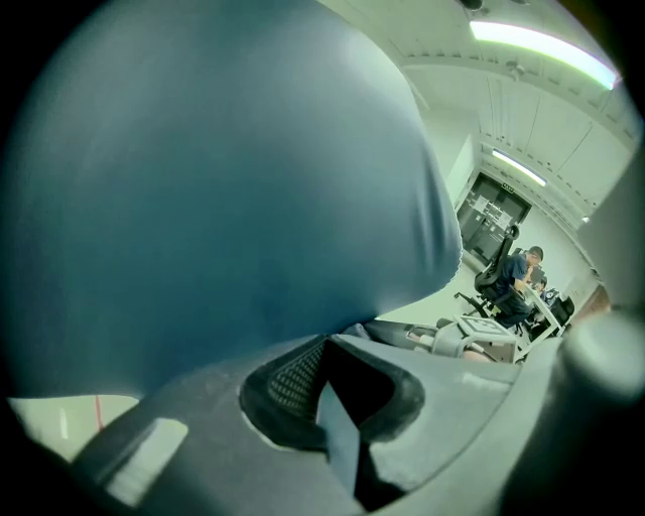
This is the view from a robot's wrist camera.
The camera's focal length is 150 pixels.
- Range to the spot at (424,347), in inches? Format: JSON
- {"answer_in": 5.9}
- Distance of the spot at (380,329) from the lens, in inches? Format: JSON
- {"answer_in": 7.4}
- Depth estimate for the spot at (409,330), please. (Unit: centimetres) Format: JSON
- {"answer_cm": 16.9}
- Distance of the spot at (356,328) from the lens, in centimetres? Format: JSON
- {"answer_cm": 18.5}
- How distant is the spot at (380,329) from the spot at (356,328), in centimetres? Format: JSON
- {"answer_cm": 3.4}
